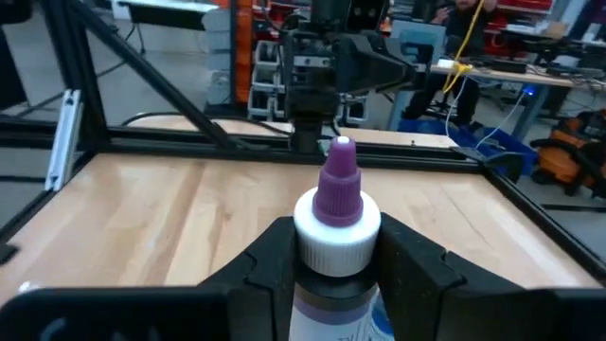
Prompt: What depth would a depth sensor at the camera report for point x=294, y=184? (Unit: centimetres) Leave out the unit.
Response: 51

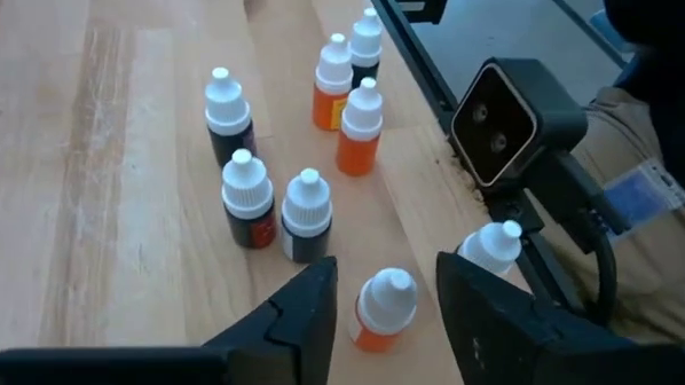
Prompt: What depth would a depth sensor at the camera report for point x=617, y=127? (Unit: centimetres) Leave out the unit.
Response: 50

